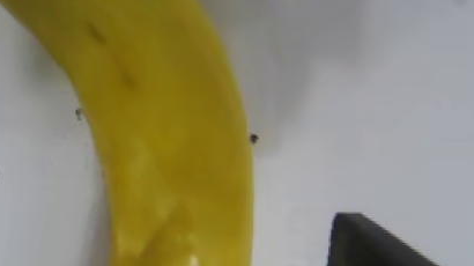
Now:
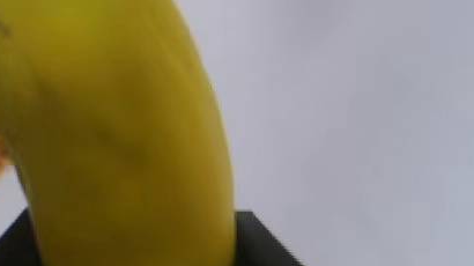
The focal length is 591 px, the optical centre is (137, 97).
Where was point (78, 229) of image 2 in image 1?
moved
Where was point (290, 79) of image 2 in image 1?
out of view
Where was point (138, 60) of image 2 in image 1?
moved
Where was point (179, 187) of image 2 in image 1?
moved
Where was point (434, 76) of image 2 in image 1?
out of view
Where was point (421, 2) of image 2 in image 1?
out of view
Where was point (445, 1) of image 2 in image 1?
out of view
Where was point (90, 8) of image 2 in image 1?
moved
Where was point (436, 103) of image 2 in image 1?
out of view
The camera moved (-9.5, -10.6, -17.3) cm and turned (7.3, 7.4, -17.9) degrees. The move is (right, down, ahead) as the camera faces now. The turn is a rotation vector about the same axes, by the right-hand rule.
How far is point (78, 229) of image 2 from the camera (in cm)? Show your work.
Match in image 1: it moved, so can't triangulate
Estimated depth ≈ 9.3 cm
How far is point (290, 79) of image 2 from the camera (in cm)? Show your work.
Match in image 1: out of view, so can't triangulate
Estimated depth ≈ 33.6 cm
